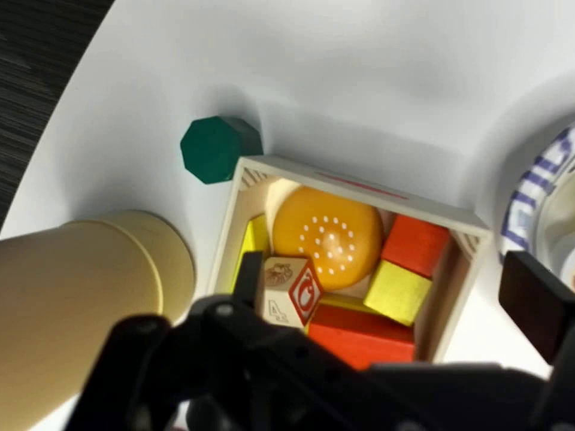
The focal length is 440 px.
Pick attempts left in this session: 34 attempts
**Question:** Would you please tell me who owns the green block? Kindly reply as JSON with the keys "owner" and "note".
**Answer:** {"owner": null, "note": "The photo does not show who owns it."}

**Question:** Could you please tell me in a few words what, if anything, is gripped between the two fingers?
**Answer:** Nothing; the fingers are apart.

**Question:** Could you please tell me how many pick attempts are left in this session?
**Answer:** 34 attempts

**Question:** Now find how far the bowl seen at x=530, y=185 is from the green block seen at x=211, y=149. [mm] Format: JSON
**Answer:** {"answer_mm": 167}

**Question:** Please give distance of the surface at x=366, y=109 from the letter block seen at x=288, y=293. [mm] Format: JSON
**Answer:** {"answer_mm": 121}

**Question:** Could you tell me how far apart the orange bun seen at x=324, y=236 and the box seen at x=438, y=210 really are, in mm? Format: JSON
**Answer:** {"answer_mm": 64}

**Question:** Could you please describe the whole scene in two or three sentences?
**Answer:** A light wooden box on a white table holds an orange dome with pale dots, red and yellow blocks, and a block marked with letters. A green block sits just outside the box, with a tan cylindrical object to the left and part of a blue-and-white rimmed dish at the right. Dark gripper parts cover the lower part of the view.

**Question:** Determine whether the box seen at x=438, y=210 is located at a distance greater than 90 millimetres from the camera. Format: JSON
**Answer:** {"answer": true}

